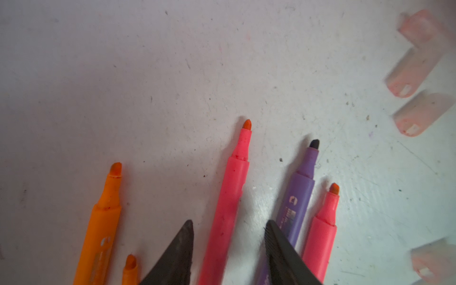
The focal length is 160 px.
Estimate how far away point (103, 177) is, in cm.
10.6
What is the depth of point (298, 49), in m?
0.12
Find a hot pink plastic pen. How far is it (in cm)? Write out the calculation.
Pixel: (214, 262)
Edges: (218, 200), (238, 205)
Apparent size = √((238 − 218)² + (205 − 200)²) = 21 px
Real size ≈ 1.3 cm
Depth = focal length × real size ÷ apparent size = 160 × 1.3 ÷ 21 = 9.9 cm
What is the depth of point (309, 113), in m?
0.12
